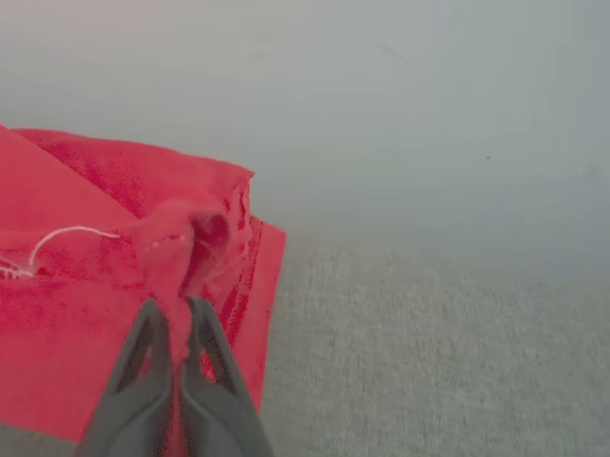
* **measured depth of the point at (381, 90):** 14.2 inches
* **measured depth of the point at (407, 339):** 9.0 inches
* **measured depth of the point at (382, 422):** 7.9 inches
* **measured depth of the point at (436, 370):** 8.7 inches
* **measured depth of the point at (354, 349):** 8.6 inches
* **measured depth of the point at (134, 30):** 12.6 inches
